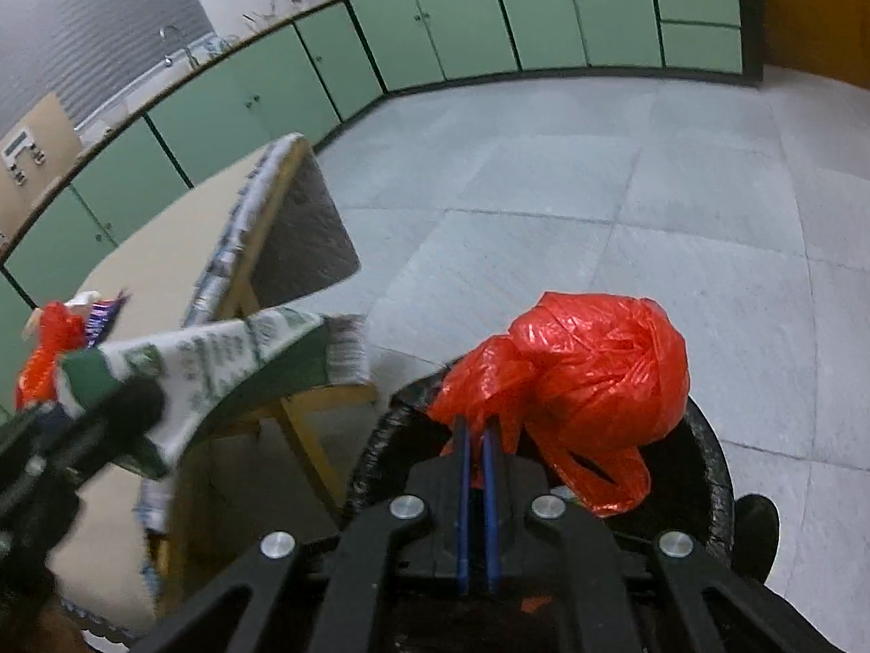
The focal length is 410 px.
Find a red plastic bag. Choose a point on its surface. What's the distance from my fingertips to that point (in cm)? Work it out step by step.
Where the fingertips would meet: pixel (481, 439), depth ≈ 12.9 cm
Red plastic bag: pixel (587, 370), depth ≈ 9.9 cm
Forward = object depth - fingertip depth = 9.9 - 12.9 = -3.0 cm
Right of the fingertips ≈ 2.6 cm
Down from the fingertips ≈ -2.6 cm
Distance = √(forward² + right² + down²) = √((-3.0)² + 2.6² + (-2.6)²) = 4.7 cm
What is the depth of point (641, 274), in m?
0.803
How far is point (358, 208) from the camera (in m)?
1.349
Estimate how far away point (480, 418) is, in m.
0.105
